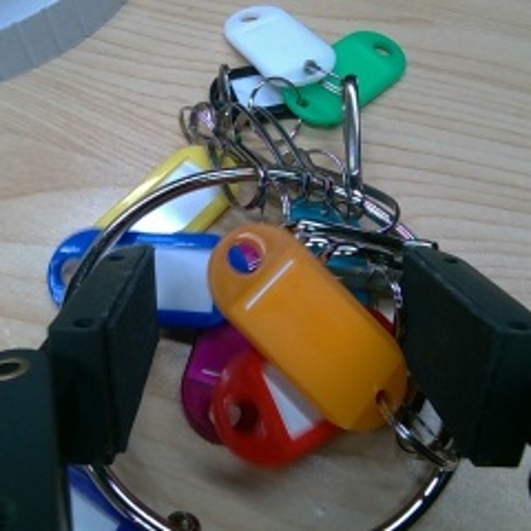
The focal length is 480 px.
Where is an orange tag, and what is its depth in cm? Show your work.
Location: (282, 299)
Endpoints: (222, 239), (379, 395)
Span in the image = sqrt((379 - 222)^2 + (395 - 239)^2) = 221 px
Actual span ≈ 4.0 cm
Depth = focal length * actual span / span in the image = 480 * 4.0 / 221 = 8.7 cm
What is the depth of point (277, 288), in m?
0.090
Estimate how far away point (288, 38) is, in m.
0.147
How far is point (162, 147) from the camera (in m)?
0.137
